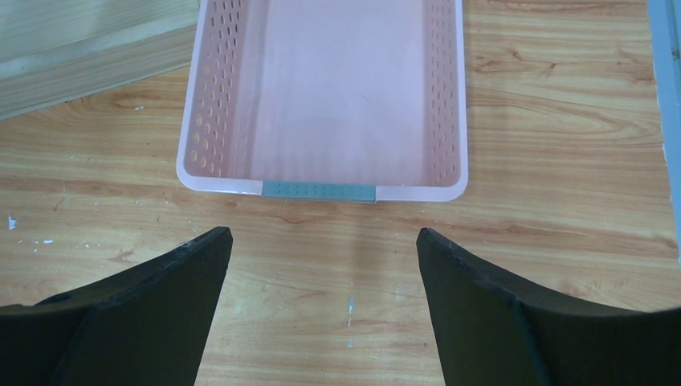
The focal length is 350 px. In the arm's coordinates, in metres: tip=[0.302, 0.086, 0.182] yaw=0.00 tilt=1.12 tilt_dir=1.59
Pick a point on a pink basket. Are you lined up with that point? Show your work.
Pink basket: at (324, 120)
Where the gripper would land, going straight down: (336, 259)
Offset right in the picture ≈ -0.013 m
Offset up in the picture ≈ 0.135 m
Picture right, in the arm's axes = (cos(yaw), sin(yaw)) = (cos(0.00), sin(0.00)) = (1.000, 0.000)
Picture up, in the arm's axes = (-sin(yaw), cos(yaw)) = (0.000, 1.000)
Move = offset right × picture right + offset up × picture up = -0.013 × (1.000, 0.000) + 0.135 × (0.000, 1.000) = (-0.013, 0.135) m
Goal = tip + move = (0.302, 0.086) + (-0.013, 0.135) = (0.289, 0.221) m
Length of the move = √((-0.013)² + 0.135²) = 0.136 m
Lined up (within 0.02 m)? 0.136 ≥ 0.02, so no
